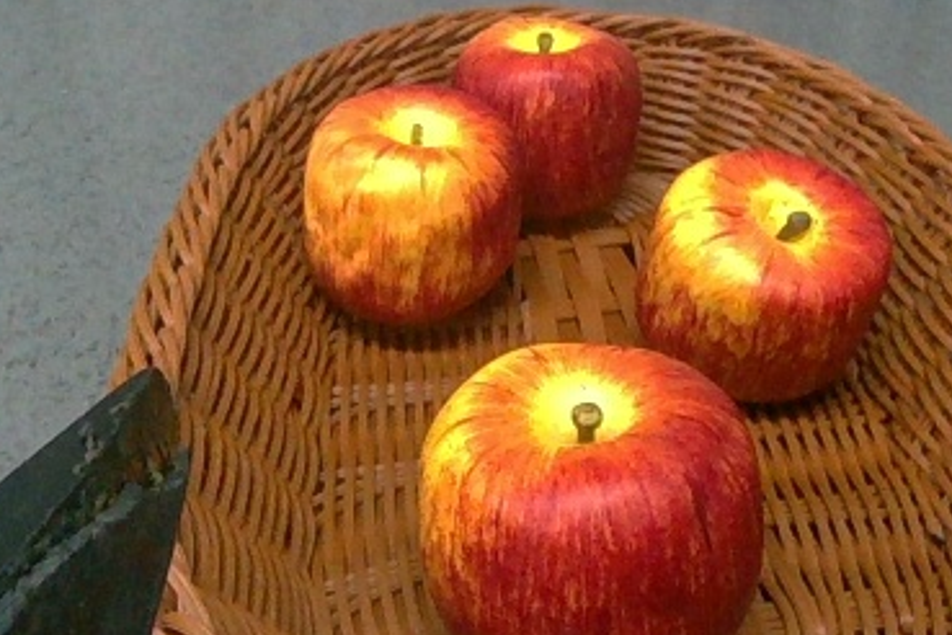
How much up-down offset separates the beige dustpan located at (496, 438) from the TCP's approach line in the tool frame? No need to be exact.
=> No beige dustpan in view
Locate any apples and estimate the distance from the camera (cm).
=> (589, 527), 19 cm
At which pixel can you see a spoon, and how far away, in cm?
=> Not in this picture
